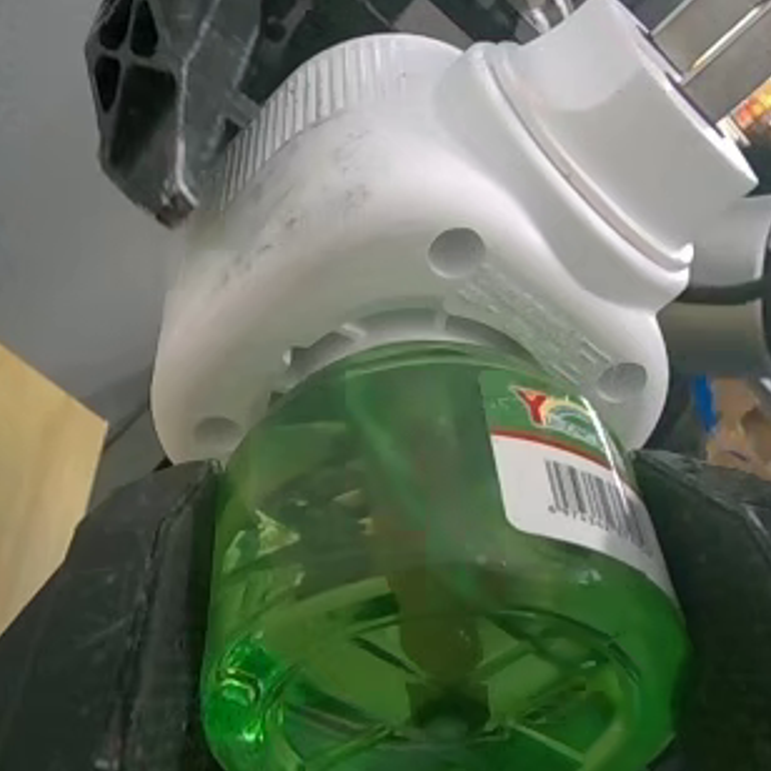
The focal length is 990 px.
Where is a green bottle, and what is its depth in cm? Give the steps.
Pixel: (449, 634)
Opposite edges: (214, 587), (669, 587)
Span in the image = 669 − 214 = 455 px
Actual span ≈ 3.7 cm
Depth = focal length × actual span / span in the image = 990 × 3.7 / 455 = 8.1 cm
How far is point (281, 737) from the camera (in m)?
0.084
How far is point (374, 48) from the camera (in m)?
0.119
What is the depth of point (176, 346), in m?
0.110
